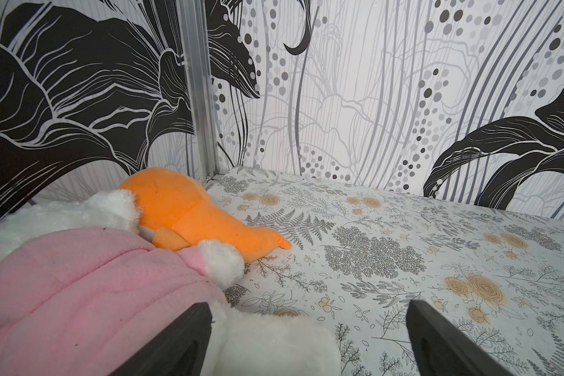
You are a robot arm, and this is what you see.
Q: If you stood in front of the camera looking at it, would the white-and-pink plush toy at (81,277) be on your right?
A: yes
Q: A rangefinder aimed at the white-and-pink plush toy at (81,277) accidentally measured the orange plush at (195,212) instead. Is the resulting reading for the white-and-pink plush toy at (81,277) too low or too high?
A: too high
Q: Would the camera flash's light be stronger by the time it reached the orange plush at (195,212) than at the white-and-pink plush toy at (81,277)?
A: no
